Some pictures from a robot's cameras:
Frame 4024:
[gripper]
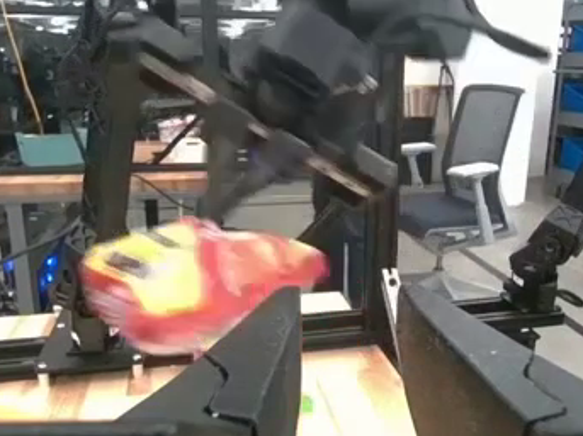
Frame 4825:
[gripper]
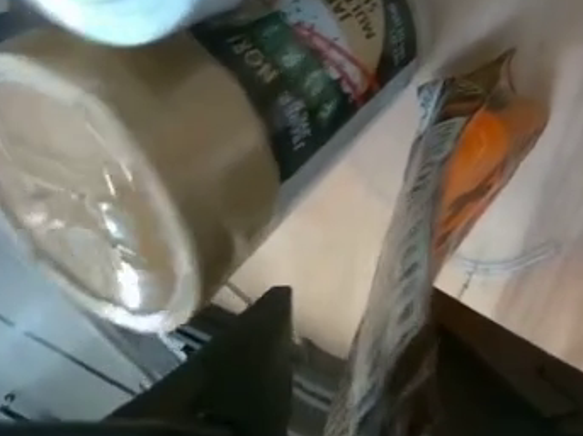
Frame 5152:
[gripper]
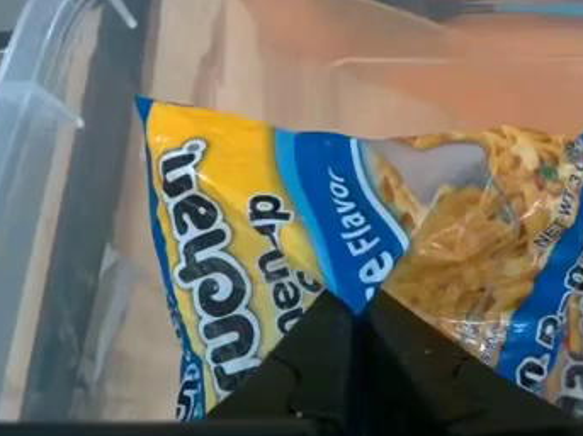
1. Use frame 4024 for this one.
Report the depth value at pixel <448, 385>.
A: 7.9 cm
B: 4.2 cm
A
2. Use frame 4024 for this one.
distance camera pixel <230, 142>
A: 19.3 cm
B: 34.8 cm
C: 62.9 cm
B
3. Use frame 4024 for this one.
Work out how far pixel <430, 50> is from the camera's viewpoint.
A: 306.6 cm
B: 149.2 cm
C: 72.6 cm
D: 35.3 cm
D
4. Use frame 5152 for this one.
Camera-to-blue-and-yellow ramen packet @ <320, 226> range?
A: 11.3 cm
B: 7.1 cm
A
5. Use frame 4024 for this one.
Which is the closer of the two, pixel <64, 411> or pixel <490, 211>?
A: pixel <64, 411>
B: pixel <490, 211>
A
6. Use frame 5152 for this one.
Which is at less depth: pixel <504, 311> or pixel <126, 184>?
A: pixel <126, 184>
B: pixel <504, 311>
B
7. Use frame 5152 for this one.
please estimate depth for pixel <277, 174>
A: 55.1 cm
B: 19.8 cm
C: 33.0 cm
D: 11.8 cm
D
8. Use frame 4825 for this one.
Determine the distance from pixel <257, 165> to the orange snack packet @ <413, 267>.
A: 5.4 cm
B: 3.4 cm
B
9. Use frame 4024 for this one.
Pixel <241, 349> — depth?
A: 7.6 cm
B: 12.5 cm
A
